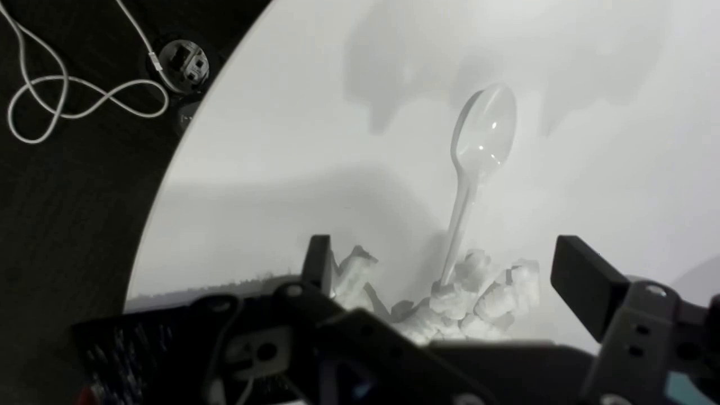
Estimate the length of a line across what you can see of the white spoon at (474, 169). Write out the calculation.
Actual size ≈ 12.1 cm
Opposite edges: (446, 283), (496, 84)
Size in the image = √((496 - 446)² + (283 - 84)²) = 205 px
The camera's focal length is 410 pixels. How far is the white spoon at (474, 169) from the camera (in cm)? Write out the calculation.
Distance from the camera = focal length × actual size / size in the image = 410 × 12.1 / 205 = 24.2 cm
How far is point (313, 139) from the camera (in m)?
0.234
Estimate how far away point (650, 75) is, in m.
0.230
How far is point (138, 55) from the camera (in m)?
0.977
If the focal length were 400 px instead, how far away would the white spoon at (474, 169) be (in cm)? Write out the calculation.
Distance from the camera = focal length × actual size / size in the image = 400 × 12.1 / 205 = 23.6 cm
